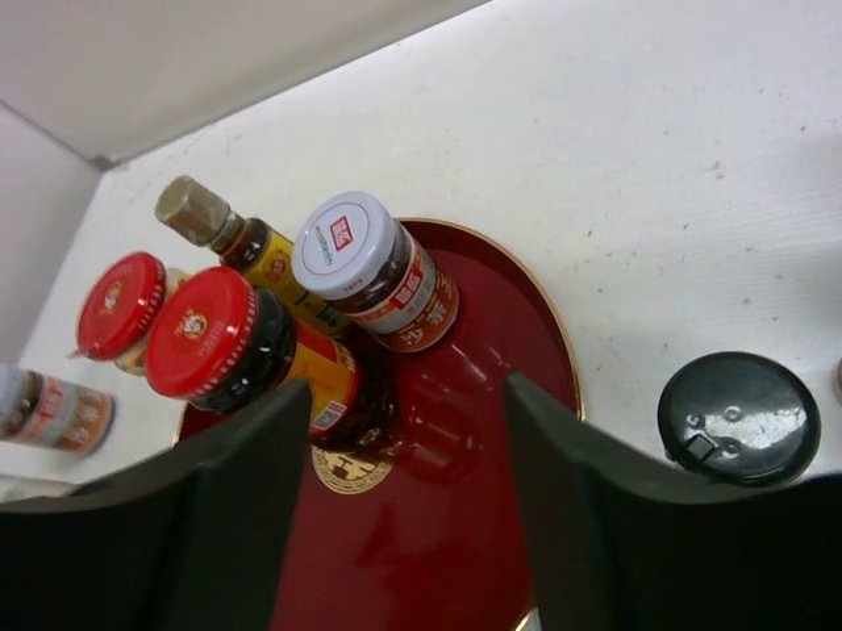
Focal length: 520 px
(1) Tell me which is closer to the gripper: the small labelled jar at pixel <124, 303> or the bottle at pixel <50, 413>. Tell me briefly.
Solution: The small labelled jar — that one's closer.
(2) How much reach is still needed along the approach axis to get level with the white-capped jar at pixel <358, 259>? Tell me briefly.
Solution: 4.4 in.
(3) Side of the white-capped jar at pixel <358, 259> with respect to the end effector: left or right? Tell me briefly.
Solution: Left, that's it.
